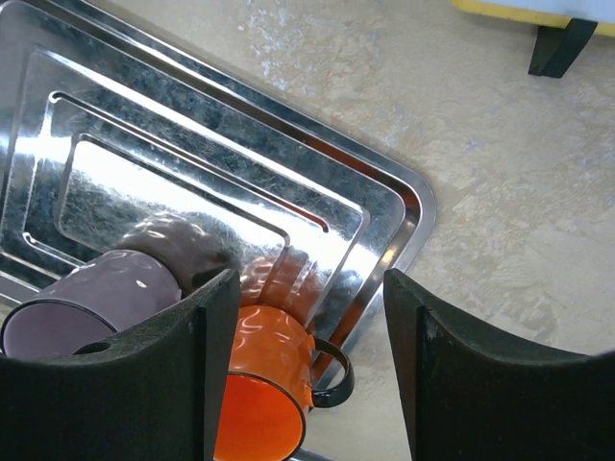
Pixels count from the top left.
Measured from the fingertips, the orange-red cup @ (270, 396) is 20.4 centimetres away.
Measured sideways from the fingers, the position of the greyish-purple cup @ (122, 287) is 12.9 centimetres to the left.
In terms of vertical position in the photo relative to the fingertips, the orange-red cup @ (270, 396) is further down.
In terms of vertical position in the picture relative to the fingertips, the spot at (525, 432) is further down.
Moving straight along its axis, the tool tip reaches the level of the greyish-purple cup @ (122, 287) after 5.1 centimetres.
